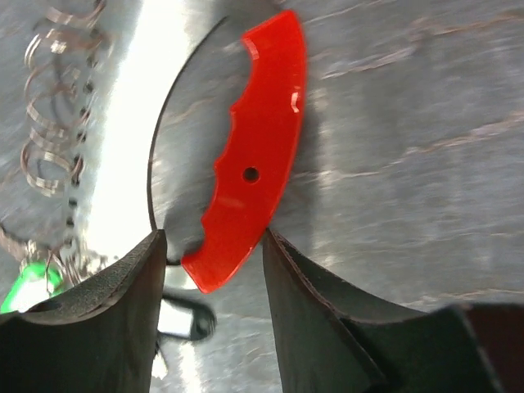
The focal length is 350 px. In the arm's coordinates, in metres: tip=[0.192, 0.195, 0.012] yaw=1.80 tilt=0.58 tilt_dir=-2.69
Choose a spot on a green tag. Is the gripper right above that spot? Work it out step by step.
Green tag: at (35, 282)
Going straight down, the gripper lands at: (214, 237)
Error right in the picture ≈ -0.089 m
Error up in the picture ≈ -0.031 m
Picture right, in the arm's axes = (cos(yaw), sin(yaw)) = (cos(1.80), sin(1.80)) = (-0.227, 0.974)
Picture up, in the arm's axes = (-sin(yaw), cos(yaw)) = (-0.974, -0.227)
Move = error right × picture right + error up × picture up = -0.089 × (-0.227, 0.974) + (-0.031) × (-0.974, -0.227) = (0.050, -0.080) m
New position = tip + move = (0.192, 0.195) + (0.050, -0.080) = (0.242, 0.115) m
Length of the move = √(0.050² + (-0.080)²) = 0.094 m
Lined up (within 0.02 m)? 0.094 ≥ 0.02, so no
